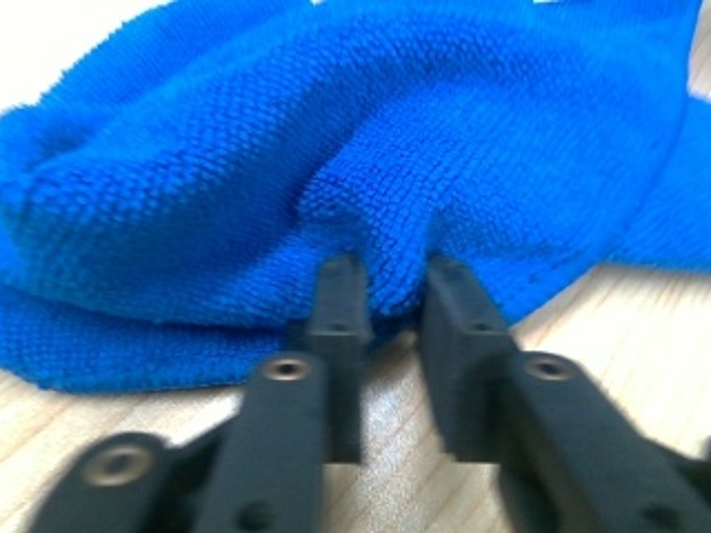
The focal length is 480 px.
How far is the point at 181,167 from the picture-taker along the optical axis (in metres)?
0.08

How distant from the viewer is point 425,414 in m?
0.11

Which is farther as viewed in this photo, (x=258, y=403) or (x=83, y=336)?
(x=83, y=336)

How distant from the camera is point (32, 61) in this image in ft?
0.55

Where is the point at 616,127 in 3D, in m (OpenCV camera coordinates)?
(0.062, -0.033, 0.116)

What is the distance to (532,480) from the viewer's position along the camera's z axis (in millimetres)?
65

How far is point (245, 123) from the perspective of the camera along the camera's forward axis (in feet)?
0.29

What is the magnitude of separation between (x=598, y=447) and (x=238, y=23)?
0.485 feet

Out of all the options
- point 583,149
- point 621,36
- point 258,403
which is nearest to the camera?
point 258,403

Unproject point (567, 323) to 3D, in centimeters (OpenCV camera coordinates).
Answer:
(5.0, 1.3, 11.5)

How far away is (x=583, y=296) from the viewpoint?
0.391 feet

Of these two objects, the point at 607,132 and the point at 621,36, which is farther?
the point at 621,36

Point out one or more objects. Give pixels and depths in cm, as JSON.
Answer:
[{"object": "cloth", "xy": [392, 252], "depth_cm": 9.3}]

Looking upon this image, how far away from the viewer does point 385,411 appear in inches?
4.20

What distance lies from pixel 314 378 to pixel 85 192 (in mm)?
49

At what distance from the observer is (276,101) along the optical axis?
90 mm

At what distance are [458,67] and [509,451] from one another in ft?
0.26

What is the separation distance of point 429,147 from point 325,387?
57mm
